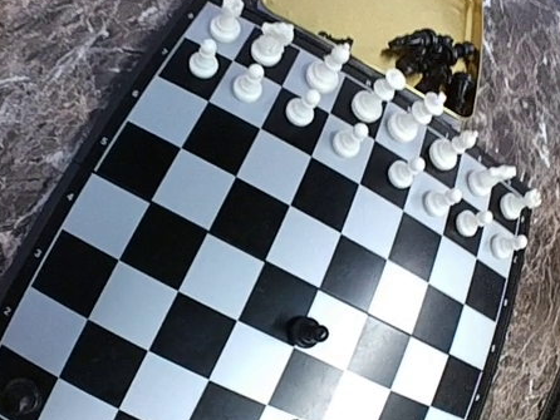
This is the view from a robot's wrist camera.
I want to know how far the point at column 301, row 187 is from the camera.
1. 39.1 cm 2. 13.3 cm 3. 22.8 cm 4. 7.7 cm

3

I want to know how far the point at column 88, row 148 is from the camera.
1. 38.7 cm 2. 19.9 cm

2

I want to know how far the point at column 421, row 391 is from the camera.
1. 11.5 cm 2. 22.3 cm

2

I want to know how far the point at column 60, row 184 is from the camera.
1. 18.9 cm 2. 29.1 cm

1

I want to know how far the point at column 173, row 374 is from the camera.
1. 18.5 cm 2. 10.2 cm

1

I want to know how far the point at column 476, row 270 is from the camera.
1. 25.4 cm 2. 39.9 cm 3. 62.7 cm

1

